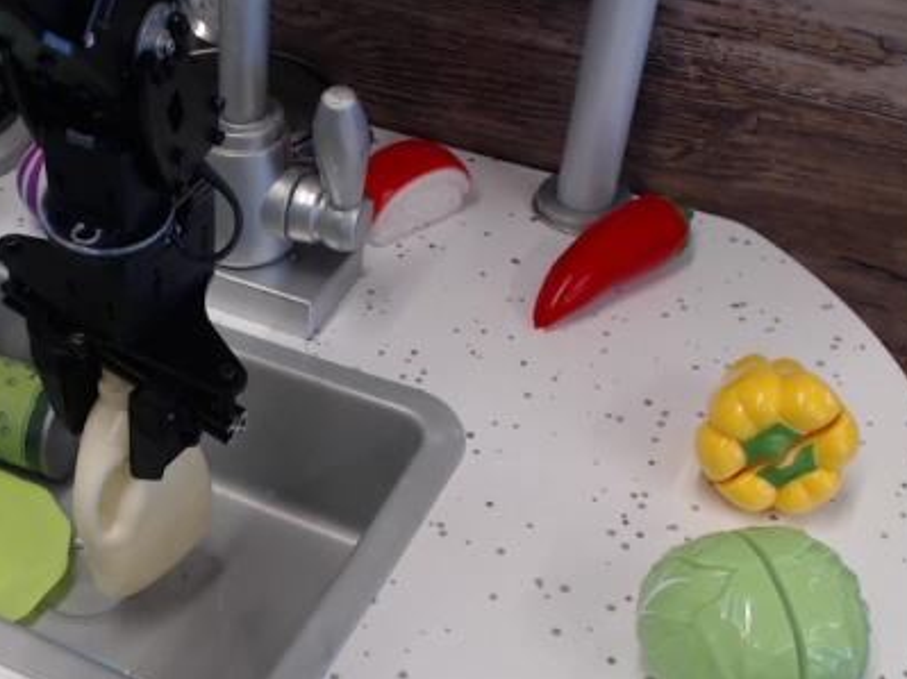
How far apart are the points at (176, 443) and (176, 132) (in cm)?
13.5
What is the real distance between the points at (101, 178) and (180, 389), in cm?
8.3
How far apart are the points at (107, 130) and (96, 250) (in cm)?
3.6
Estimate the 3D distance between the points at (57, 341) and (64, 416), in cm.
4.0
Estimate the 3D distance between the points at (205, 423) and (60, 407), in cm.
6.9
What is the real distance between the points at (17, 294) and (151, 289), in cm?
6.7
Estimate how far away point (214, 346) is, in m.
0.440
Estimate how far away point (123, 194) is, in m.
0.388
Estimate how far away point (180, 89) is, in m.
0.371
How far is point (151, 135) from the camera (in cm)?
36.7
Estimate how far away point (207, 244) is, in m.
0.446
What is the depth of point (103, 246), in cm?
40.1
